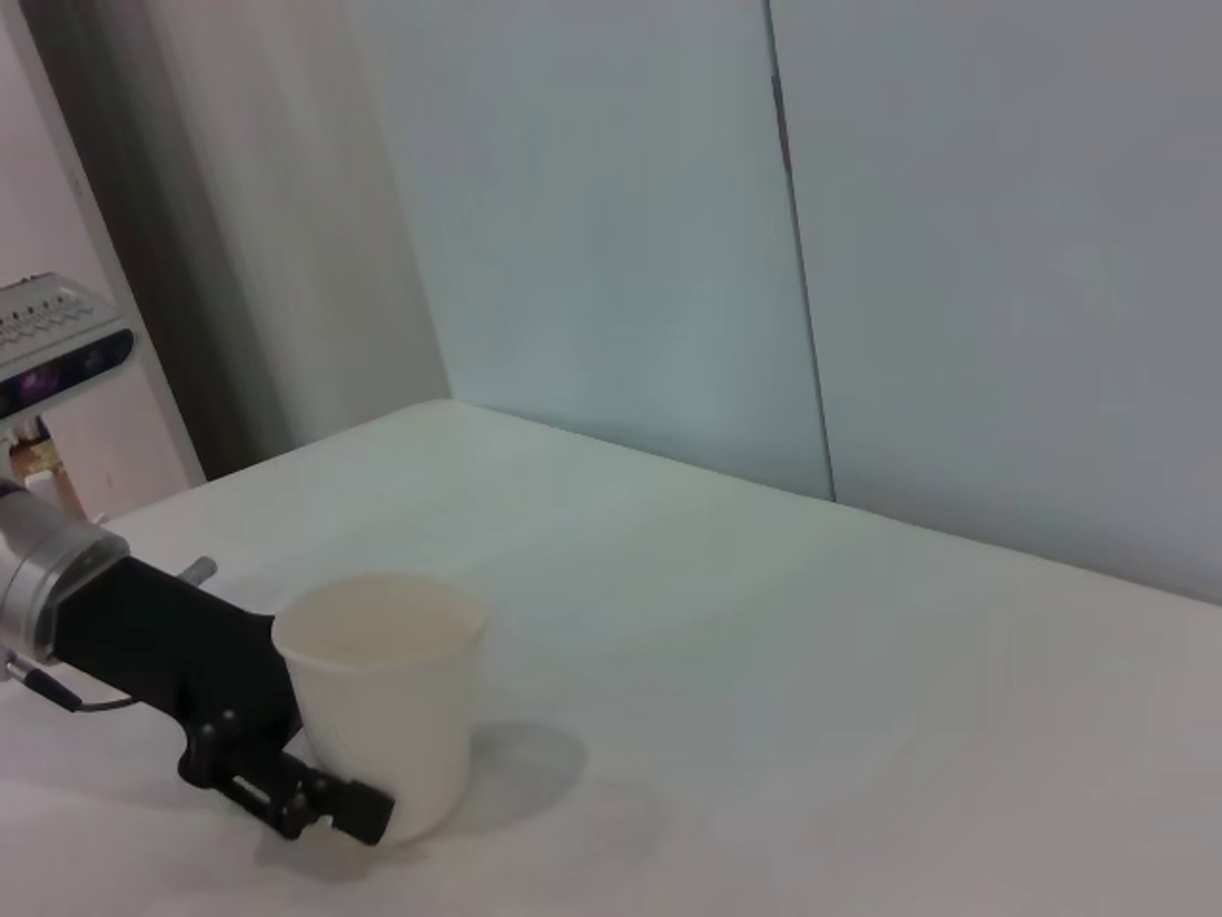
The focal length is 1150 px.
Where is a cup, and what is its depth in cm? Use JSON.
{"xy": [401, 686], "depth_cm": 40.3}
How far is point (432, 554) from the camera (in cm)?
68.4
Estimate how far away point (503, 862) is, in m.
0.42
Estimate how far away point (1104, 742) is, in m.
0.42
